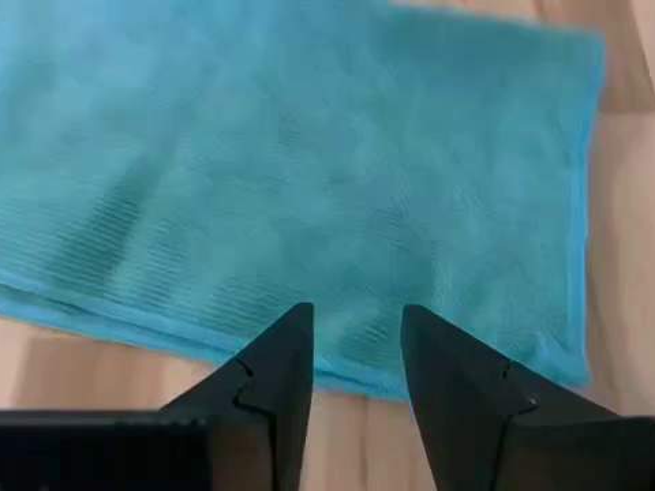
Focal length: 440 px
delta depth point (104,328) vs point (300,385)?

5 cm.

delta depth point (47,77) vs point (134,382)?

3 cm.

Find the depth of point (524,240).

14 cm.

What distance is there between point (524,240) and point (104,328)?

13 cm.

the depth at point (450,277)?

13 cm.

I want to know how far point (145,405) is from the camera.

12 cm.

